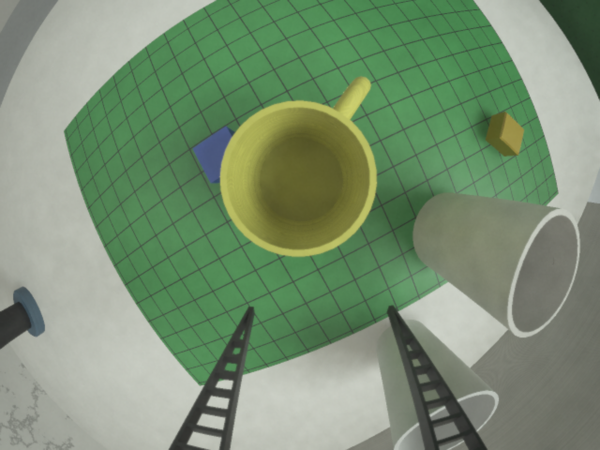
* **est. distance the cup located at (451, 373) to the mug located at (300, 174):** 172 millimeters
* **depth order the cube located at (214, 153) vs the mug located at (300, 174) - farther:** the mug
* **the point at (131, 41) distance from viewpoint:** 160 millimeters
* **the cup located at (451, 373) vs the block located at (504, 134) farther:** the block
